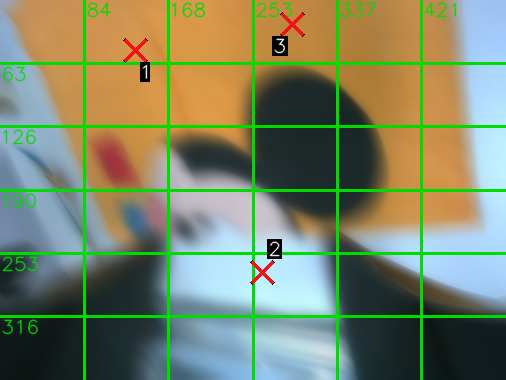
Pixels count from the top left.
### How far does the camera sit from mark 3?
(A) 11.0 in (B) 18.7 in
A

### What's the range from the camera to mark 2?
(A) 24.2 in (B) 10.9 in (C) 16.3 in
C

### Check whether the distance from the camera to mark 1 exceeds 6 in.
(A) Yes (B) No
A

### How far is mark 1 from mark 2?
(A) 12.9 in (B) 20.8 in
A

